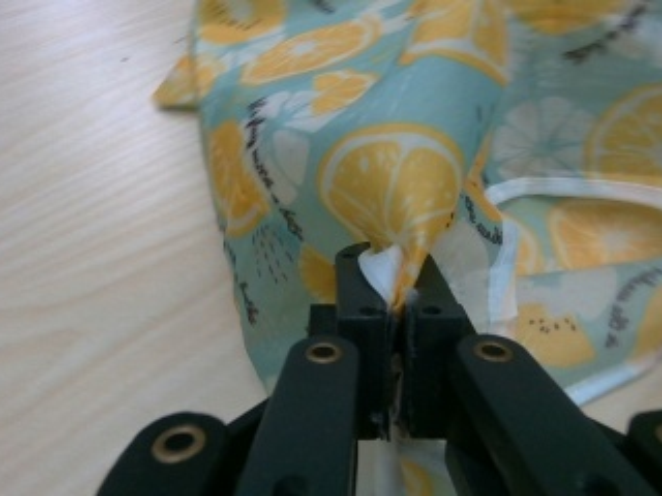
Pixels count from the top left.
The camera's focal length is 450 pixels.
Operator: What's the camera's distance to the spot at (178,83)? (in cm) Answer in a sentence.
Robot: Its depth is about 24.5 cm.
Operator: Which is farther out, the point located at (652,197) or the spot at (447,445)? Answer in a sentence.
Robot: The point located at (652,197) is farther.
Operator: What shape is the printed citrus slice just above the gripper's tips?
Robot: It is roughly round.
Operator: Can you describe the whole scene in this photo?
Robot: A black gripper is pinching a piece of thin fabric that lies on a pale, wood-grained surface. The fabric is light blue-green with a pattern of yellow citrus slices, white shapes and dark lettering, and it has some white edging.
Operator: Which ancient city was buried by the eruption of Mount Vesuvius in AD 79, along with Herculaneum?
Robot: Pompeii
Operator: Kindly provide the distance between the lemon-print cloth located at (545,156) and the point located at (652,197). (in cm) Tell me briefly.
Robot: Around 4.6 cm, point to point.
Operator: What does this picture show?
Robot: It shows a black robotic gripper holding a citrus-patterned cloth over a light wood-grained surface.
